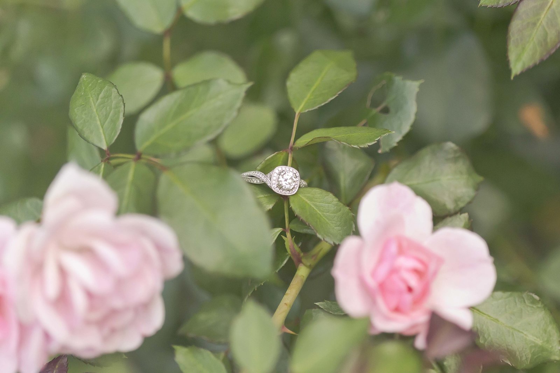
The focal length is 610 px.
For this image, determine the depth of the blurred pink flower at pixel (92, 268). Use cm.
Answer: Somewhere near 15.2 cm.
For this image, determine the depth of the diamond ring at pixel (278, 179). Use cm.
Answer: Somewhere near 20.4 cm.
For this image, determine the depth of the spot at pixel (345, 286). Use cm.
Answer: Somewhere near 16.2 cm.
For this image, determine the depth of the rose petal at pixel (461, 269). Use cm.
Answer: Somewhere near 17.2 cm.
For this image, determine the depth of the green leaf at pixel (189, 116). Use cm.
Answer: Somewhere near 18.4 cm.
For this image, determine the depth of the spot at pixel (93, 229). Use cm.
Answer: Somewhere near 15.1 cm.
